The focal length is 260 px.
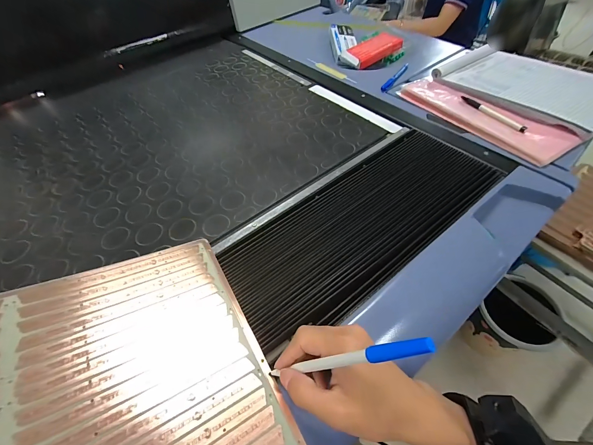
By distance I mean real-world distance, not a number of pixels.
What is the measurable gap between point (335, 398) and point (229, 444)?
10.7 cm

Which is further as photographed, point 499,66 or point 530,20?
point 530,20

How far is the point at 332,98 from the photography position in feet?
1.969

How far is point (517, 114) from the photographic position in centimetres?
48.7

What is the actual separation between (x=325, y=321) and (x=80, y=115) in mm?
788

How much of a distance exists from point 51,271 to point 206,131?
0.363 metres

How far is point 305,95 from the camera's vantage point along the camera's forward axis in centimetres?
62.0

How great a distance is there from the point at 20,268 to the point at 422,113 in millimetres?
737

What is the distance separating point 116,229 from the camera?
1.380 ft

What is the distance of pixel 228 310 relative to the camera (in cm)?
31.3

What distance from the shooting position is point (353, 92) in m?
0.609

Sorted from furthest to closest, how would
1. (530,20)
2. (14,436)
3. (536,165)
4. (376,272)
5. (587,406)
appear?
(530,20)
(587,406)
(536,165)
(376,272)
(14,436)

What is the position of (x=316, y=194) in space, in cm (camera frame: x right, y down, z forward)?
(3.2, -4.5, 42.7)

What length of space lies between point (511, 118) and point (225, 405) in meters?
0.631

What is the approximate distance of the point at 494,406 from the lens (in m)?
0.210

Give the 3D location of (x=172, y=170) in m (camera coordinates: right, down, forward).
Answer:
(-0.233, -0.098, 0.498)

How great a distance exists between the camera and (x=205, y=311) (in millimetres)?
311

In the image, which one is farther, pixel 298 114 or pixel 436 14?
pixel 436 14

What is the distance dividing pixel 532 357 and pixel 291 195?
109.3cm

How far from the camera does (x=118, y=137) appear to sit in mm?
588

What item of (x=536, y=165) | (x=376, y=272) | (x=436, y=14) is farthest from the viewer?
(x=436, y=14)

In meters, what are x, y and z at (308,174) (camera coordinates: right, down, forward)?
(0.020, -0.083, 0.459)

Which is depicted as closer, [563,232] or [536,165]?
[536,165]
